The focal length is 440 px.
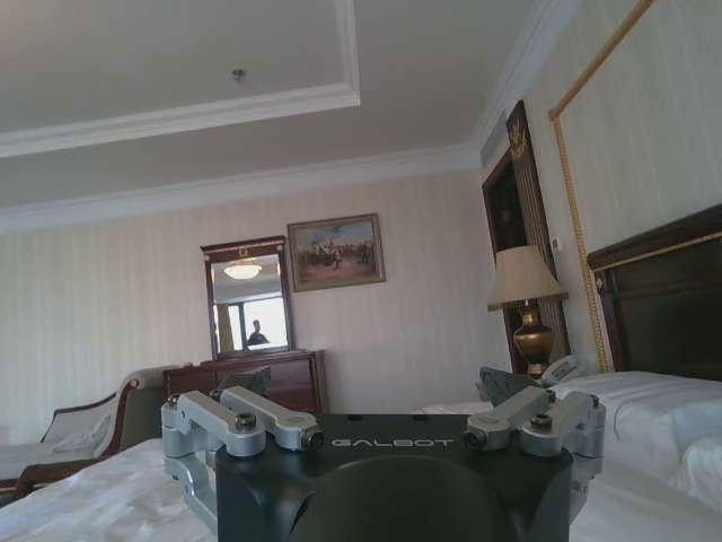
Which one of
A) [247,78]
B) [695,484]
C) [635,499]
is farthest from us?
[247,78]

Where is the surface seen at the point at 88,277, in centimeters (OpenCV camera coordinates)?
(-241.6, 2.7, 395.2)

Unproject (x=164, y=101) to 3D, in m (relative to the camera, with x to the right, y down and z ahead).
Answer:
(-1.256, -1.133, 2.864)

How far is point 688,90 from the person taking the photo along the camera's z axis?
1.39 m

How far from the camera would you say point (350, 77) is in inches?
111.65

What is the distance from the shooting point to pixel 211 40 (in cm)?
237.8

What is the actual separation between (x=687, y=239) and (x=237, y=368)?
9.488ft

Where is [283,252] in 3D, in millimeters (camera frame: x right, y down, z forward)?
(-638, -193, 3891)

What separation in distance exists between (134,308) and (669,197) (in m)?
3.91

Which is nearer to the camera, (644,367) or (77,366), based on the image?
(644,367)

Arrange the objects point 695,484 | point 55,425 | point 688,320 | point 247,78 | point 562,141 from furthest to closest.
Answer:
1. point 55,425
2. point 247,78
3. point 562,141
4. point 688,320
5. point 695,484

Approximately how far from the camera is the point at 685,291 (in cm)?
146.6

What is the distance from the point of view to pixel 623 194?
1.81m

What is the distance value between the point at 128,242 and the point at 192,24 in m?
2.35

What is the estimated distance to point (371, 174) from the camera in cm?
395.8

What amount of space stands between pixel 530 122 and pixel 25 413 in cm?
462.4

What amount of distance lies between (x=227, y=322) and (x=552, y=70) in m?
3.02

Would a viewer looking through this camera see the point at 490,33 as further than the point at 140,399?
No

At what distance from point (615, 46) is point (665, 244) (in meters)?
0.83

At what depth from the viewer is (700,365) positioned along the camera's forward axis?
4.758ft

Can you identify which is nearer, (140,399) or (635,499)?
(635,499)

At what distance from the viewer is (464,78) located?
287.7cm

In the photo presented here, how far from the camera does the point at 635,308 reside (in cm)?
175.5
